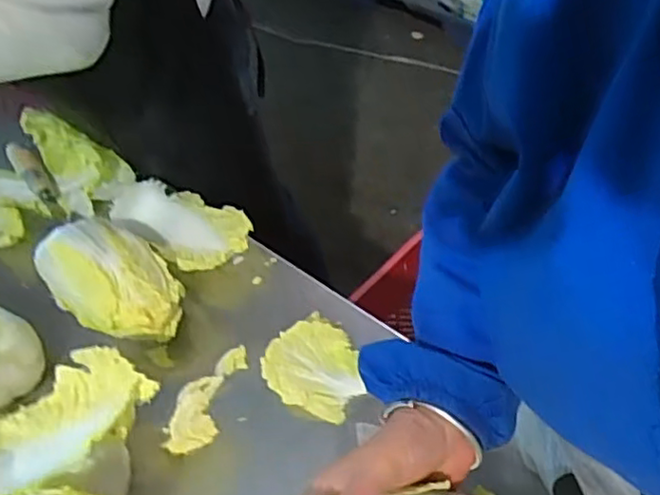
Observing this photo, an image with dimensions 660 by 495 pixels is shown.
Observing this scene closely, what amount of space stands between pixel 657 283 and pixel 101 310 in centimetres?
57.6

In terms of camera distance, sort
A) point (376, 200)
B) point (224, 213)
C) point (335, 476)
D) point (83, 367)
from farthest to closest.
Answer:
point (376, 200)
point (224, 213)
point (83, 367)
point (335, 476)

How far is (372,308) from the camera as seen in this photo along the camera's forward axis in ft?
4.221

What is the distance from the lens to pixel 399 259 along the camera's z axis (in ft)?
4.043

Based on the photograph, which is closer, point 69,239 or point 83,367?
point 83,367

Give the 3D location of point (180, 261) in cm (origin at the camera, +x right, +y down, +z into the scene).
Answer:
(-15.5, 1.9, 75.6)

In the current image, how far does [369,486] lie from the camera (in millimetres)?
310

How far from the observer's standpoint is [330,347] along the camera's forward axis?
2.202ft

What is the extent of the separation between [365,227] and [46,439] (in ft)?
4.089

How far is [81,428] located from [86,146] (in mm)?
392

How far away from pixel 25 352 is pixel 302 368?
0.259m

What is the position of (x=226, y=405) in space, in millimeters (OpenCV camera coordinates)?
(-99, 162, 671)

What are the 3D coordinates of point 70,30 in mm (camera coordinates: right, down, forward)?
(-189, -162, 565)

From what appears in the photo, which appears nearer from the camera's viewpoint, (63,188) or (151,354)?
(151,354)

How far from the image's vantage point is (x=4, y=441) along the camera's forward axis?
56.6cm

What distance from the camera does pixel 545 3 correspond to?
239 mm

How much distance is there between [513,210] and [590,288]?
0.076m

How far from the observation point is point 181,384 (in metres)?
0.706

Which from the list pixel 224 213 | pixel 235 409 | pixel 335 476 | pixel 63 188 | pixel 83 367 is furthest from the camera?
pixel 63 188

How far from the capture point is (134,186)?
0.821 m

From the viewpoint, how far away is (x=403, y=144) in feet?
5.777

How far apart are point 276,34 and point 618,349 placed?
2.154 meters
